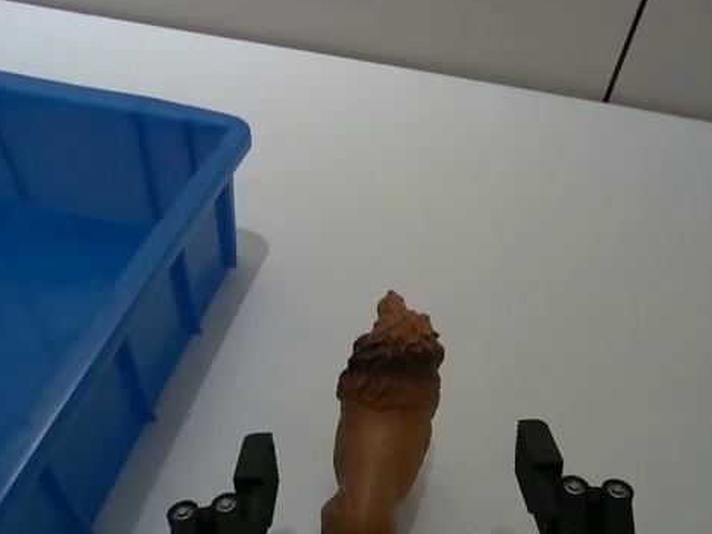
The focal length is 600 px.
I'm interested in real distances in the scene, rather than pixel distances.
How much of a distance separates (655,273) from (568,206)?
67 millimetres

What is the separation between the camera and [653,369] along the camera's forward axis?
0.916ft

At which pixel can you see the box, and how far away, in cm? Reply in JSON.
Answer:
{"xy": [81, 96], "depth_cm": 27.4}

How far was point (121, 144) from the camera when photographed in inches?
11.17

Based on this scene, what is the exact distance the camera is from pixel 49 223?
31.3 cm

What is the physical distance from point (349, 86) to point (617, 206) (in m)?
0.21

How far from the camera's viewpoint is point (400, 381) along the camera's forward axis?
7.31 inches

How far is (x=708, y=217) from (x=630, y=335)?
13.5 cm

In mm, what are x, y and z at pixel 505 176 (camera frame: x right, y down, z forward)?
(97, -59, 387)

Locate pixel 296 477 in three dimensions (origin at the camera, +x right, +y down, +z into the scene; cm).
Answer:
(-2.3, 8.1, 22.6)

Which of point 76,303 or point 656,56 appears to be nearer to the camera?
point 76,303

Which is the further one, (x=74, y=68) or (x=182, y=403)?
(x=74, y=68)

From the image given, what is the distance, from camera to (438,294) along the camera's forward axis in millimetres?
306

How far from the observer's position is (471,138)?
0.42 m

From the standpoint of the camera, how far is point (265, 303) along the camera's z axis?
0.29m

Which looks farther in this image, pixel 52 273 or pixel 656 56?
pixel 656 56

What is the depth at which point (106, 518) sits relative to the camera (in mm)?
208

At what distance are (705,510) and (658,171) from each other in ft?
0.83
